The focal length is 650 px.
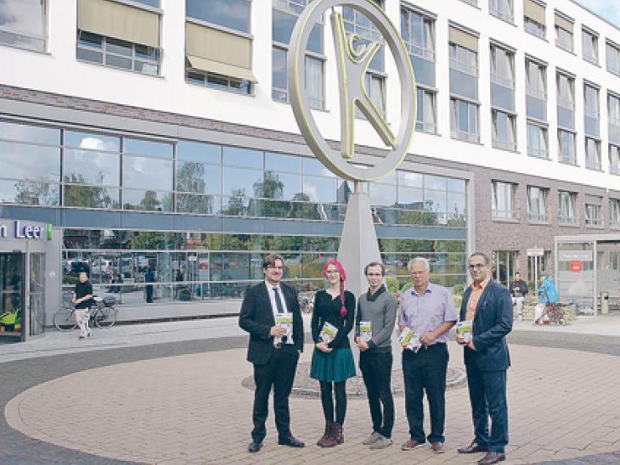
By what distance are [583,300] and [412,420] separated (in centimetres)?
1782

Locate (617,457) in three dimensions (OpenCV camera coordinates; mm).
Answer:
(2636, 1936, 5473)

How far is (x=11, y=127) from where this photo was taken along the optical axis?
59.2 ft

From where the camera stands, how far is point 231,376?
10.3 m

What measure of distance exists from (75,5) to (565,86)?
96.0ft

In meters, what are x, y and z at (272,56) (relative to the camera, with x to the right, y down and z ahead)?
(-1.34, -6.30, 23.58)

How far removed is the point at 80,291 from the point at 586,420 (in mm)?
12640

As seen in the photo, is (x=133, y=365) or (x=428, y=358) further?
(x=133, y=365)

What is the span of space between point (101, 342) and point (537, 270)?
1024 inches

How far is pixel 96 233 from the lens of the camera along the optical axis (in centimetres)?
1921

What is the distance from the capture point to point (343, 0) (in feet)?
33.6

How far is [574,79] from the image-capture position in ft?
127

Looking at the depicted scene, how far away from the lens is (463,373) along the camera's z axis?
971 cm

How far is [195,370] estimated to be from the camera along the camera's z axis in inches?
433

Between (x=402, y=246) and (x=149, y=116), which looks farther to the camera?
(x=402, y=246)

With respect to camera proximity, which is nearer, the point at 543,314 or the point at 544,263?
the point at 543,314

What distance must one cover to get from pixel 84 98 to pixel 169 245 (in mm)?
4966

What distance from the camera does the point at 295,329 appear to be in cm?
605

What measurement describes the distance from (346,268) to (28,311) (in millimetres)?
9166

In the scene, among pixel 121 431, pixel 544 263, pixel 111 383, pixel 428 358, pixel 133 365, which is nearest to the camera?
pixel 428 358

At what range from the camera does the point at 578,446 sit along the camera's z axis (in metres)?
5.86

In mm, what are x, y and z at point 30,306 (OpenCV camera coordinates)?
(-6532, 1741, 15755)

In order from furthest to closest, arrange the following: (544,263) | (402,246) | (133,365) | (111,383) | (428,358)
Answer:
(544,263) → (402,246) → (133,365) → (111,383) → (428,358)
